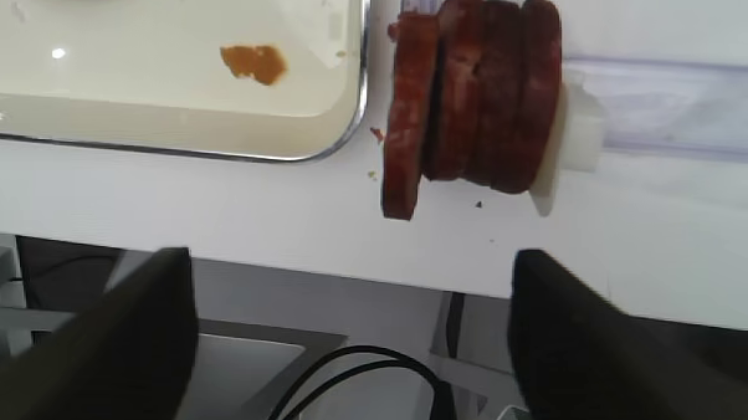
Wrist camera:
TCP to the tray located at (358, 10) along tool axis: 4.9 inches.
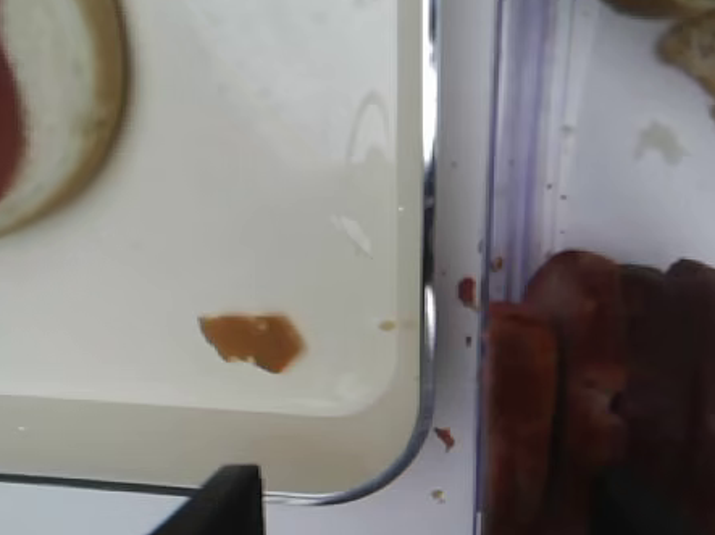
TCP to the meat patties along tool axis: 0.7 inches.
